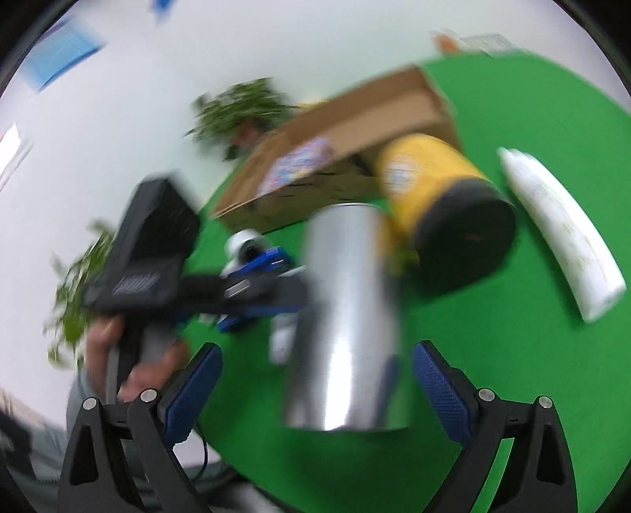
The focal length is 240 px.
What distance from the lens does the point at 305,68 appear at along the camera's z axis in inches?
30.66

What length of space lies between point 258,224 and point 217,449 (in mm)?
354

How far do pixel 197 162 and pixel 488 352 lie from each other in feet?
3.949

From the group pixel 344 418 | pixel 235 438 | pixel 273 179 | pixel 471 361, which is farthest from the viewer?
pixel 273 179

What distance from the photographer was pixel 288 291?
0.146 metres

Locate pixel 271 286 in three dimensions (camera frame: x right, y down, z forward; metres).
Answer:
(-0.025, 0.007, 0.141)

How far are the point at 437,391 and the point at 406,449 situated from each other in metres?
0.107

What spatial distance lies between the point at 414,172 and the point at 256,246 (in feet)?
0.810

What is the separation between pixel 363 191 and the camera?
285mm

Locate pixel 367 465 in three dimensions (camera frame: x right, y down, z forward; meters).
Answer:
(0.043, 0.156, 0.150)

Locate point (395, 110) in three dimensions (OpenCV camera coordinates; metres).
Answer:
(0.167, -0.333, 0.397)

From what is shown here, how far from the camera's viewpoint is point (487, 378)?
0.136 metres

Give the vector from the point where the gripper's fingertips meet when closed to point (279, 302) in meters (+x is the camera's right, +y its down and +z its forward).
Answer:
(-0.022, -0.019, 0.017)

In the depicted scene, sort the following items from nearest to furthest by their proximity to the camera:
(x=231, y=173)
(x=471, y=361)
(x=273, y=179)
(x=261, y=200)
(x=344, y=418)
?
(x=344, y=418) → (x=471, y=361) → (x=261, y=200) → (x=273, y=179) → (x=231, y=173)

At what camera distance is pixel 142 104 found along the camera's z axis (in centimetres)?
68.6

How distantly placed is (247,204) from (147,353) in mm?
279

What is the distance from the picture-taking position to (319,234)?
0.194m

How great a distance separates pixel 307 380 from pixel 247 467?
0.179m

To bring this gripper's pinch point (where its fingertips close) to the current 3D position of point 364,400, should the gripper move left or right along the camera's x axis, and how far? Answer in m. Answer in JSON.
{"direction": "right", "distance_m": 0.029}

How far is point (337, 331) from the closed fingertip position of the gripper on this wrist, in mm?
26

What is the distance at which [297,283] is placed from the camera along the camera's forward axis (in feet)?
0.486

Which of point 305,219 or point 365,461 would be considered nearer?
point 365,461

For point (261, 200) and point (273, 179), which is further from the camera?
point (273, 179)

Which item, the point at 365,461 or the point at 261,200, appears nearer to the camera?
the point at 365,461

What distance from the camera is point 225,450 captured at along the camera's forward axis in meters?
0.233

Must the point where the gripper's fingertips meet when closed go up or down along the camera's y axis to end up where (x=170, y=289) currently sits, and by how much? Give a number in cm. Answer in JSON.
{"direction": "up", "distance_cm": 2.9}

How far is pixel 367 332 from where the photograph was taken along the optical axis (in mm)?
148
